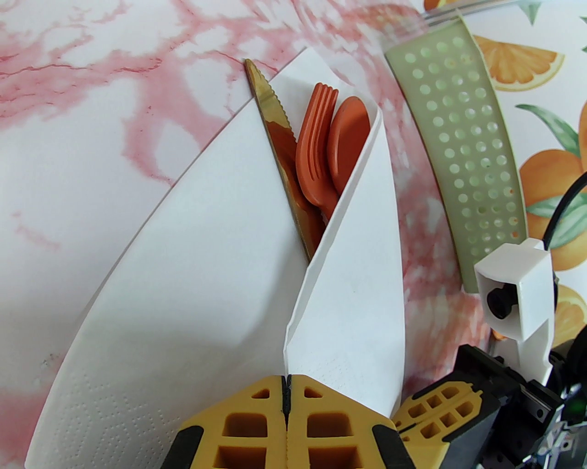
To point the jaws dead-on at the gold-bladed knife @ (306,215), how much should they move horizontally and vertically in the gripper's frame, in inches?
right: 0.6 and up: 1.4
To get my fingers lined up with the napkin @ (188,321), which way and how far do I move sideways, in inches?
left: 0.9
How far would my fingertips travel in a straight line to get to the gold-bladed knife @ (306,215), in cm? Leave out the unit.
6.0
